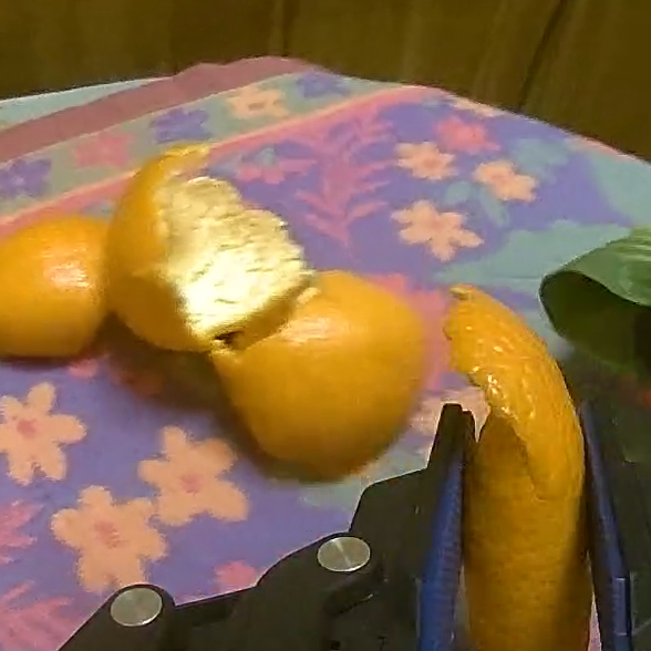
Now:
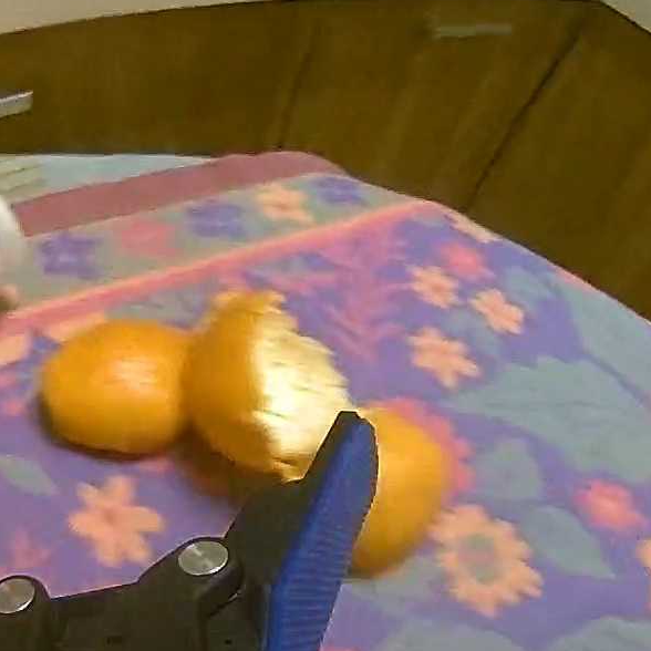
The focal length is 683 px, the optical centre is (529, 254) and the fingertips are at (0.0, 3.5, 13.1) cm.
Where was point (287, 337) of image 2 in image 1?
[232, 212]
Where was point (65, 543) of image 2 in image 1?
out of view
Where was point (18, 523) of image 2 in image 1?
out of view
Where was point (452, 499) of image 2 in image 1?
[446, 375]
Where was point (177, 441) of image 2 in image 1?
[103, 336]
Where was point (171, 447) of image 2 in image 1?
[99, 346]
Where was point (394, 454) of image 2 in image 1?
[350, 321]
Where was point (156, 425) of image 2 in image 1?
[81, 322]
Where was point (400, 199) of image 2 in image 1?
[388, 86]
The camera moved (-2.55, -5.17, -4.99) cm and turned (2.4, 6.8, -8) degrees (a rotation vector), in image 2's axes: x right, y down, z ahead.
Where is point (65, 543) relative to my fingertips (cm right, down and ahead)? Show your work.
In image 1: out of view, so can't triangulate
Depth ≈ 16.3 cm
Right of the camera ≈ -14.5 cm
Down from the camera ≈ 9.1 cm
Offset = (right, down, depth) - fingertips = (-14.5, 9.1, 16.3) - (0.0, 3.5, 13.1) = (-14.5, 5.6, 3.2) cm
Between the fingers? no
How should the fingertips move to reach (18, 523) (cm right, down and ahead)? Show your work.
In image 1: out of view, so can't triangulate
Depth ≈ 15.7 cm
Right of the camera ≈ -16.1 cm
Down from the camera ≈ 8.5 cm
Offset = (right, down, depth) - fingertips = (-16.1, 8.5, 15.7) - (0.0, 3.5, 13.1) = (-16.1, 5.0, 2.6) cm
Between the fingers? no
